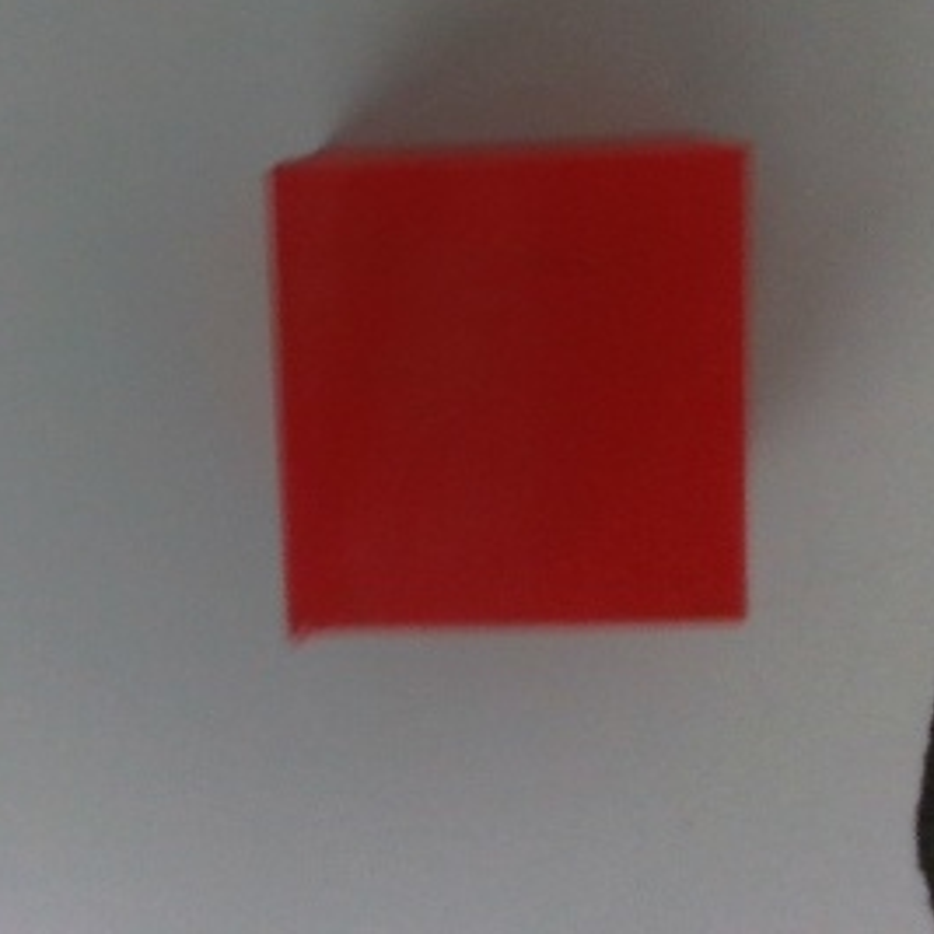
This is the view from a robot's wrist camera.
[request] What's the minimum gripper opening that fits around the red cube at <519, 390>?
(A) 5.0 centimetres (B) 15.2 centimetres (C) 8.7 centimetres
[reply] A
